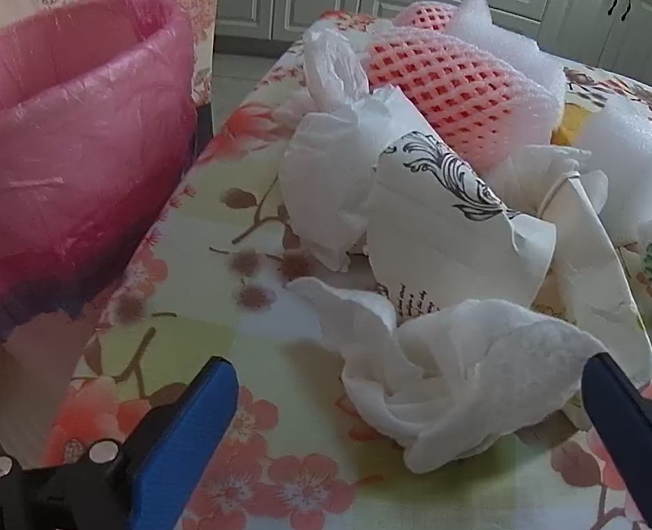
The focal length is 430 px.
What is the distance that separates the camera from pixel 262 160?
251 millimetres

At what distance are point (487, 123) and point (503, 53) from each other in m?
0.060

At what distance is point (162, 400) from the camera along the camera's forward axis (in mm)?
152

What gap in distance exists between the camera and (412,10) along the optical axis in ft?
0.945

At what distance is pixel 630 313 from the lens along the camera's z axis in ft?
0.395

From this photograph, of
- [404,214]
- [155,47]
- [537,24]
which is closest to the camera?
[404,214]

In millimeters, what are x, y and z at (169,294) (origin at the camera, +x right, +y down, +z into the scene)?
(-70, 13, 184)

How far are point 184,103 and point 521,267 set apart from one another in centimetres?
22.7

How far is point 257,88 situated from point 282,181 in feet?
0.548

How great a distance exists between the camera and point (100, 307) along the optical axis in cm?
22.2

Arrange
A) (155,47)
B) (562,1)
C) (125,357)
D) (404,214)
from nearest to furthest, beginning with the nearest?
(404,214) < (125,357) < (155,47) < (562,1)

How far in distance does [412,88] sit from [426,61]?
0.69 inches

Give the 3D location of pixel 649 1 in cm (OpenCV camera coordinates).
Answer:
(121.6, -104.8, 109.0)

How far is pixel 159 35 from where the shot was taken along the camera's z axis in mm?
191

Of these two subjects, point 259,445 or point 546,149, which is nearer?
point 259,445

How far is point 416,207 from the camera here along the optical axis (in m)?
0.138

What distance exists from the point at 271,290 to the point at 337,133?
0.238 feet

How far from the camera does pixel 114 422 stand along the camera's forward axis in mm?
144

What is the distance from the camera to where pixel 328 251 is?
7.20 inches

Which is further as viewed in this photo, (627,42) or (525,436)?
(627,42)

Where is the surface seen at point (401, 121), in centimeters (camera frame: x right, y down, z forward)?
(3.0, -6.0, 17.2)

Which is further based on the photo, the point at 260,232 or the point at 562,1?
the point at 562,1

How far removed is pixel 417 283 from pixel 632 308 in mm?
77
